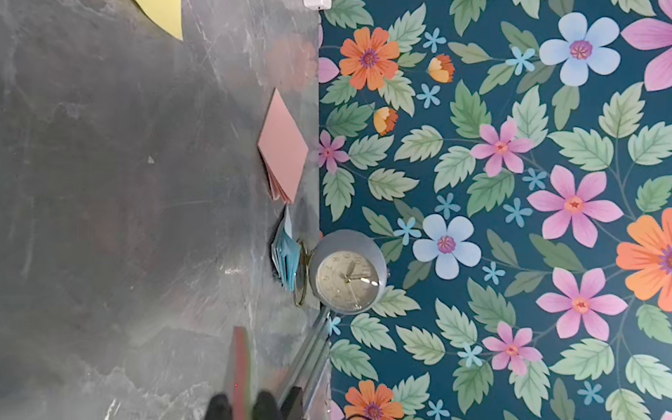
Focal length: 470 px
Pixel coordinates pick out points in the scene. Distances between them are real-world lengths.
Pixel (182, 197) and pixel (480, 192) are 53 cm apart.
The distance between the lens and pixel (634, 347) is 71 cm.
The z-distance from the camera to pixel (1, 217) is 14 cm.
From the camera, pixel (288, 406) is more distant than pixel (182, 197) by 24 cm.
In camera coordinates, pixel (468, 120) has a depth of 70 cm.
